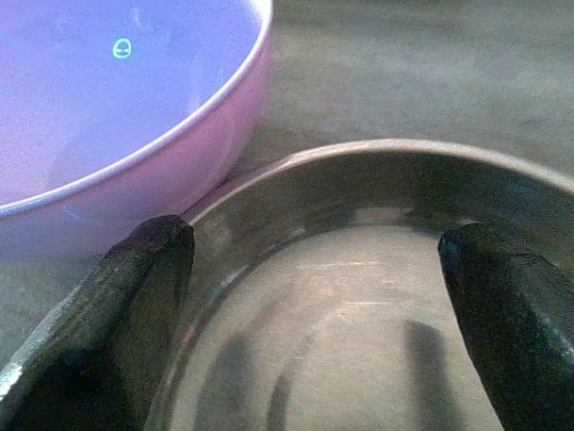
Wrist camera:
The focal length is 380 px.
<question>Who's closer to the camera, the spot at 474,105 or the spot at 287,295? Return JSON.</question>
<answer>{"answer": "spot at 287,295"}</answer>
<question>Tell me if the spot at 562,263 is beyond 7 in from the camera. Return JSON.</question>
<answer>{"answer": false}</answer>
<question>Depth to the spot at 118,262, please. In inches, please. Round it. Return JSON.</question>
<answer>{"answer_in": 3}</answer>
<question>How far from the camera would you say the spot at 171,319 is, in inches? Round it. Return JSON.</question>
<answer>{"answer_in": 3}</answer>
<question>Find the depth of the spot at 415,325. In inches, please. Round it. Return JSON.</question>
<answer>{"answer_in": 5}</answer>
